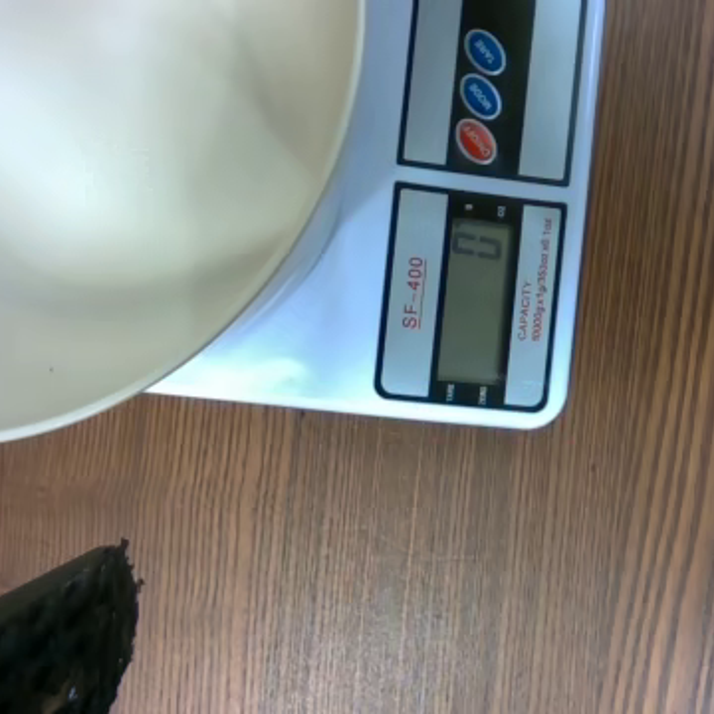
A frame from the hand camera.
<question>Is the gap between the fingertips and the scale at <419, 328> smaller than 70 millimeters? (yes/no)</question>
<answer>No</answer>
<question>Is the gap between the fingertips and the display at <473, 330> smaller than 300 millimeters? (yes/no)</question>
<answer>Yes</answer>
